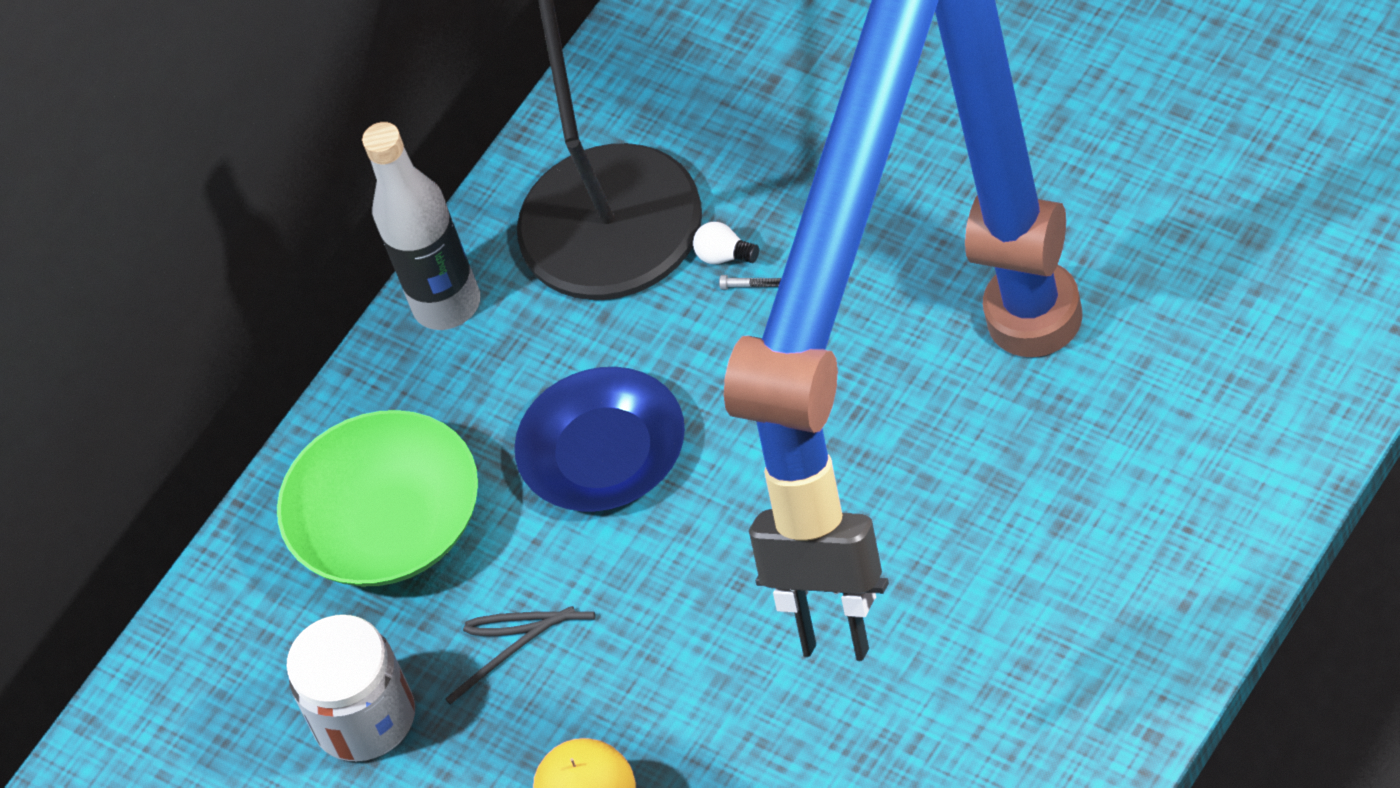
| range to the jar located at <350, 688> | 3.71 m |
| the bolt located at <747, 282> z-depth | 3.97 m |
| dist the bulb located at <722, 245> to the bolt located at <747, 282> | 0.04 m |
